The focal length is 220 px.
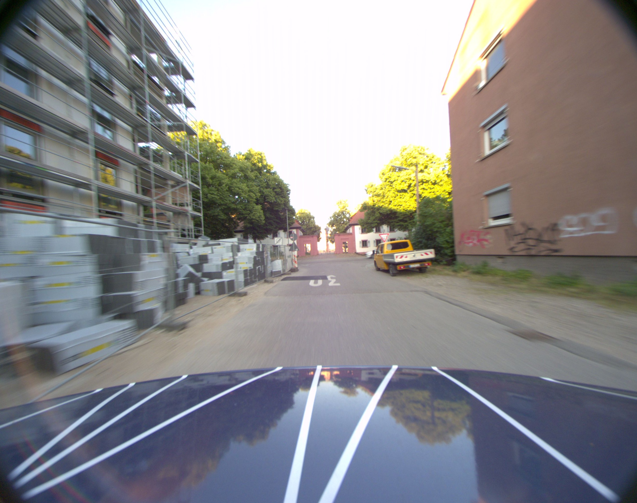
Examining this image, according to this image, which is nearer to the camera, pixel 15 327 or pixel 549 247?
pixel 15 327

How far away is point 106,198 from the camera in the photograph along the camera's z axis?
12.0 metres

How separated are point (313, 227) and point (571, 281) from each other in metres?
58.8

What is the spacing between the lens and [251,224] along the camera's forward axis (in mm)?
34794

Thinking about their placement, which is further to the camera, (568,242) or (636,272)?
(568,242)

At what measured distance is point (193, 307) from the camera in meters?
7.42

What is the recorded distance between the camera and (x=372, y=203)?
3407 centimetres

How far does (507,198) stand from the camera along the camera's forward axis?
8047 millimetres

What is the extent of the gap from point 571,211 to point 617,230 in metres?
1.10

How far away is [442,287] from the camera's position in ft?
28.6

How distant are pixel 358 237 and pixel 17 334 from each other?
47.0 m

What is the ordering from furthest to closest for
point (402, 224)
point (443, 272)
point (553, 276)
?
point (402, 224), point (443, 272), point (553, 276)

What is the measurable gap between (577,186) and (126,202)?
17359mm

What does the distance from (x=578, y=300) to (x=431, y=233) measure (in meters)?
7.62

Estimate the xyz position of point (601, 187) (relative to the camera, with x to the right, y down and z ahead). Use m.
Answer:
(6.65, -1.57, 5.28)

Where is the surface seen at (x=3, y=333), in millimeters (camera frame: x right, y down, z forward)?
(-4680, 1169, 3304)

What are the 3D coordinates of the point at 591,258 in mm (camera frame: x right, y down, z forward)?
(6736, 122, 5540)

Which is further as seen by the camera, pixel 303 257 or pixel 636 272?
pixel 303 257

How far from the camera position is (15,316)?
3.59 meters

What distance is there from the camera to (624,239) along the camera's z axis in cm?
491

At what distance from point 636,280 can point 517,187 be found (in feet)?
12.7

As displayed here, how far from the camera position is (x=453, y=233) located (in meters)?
11.5

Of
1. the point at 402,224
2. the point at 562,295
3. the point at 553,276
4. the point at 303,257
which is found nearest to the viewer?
the point at 562,295
